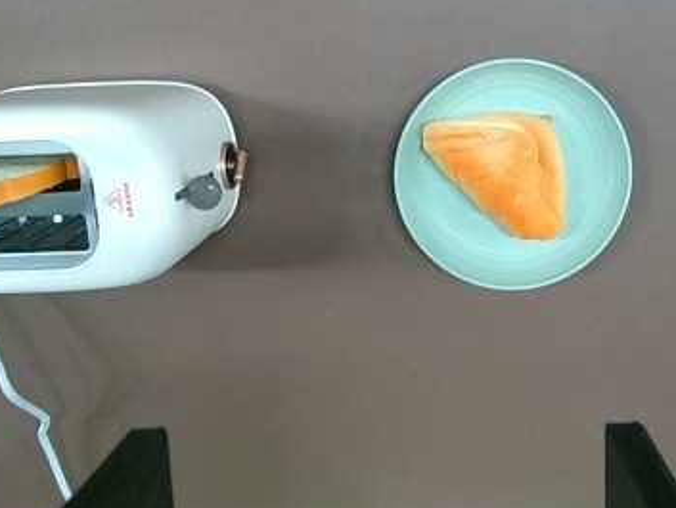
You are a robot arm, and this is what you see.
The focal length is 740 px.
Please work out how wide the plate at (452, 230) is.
19.7 cm
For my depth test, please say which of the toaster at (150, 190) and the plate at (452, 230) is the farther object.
The plate
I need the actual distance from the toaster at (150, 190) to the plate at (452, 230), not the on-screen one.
25.7 cm
